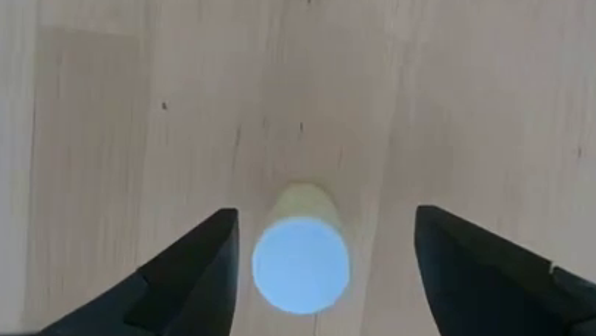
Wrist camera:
What horizontal-and-vertical displacement aligns the gripper with the white-capped bottle near [302, 264] in cm?
The offset is 0.6 cm left and 1.6 cm down.

how far forward must the claw go to be level with the white-capped bottle near [302, 264]
Give it in cm.
Around 1.1 cm to go.

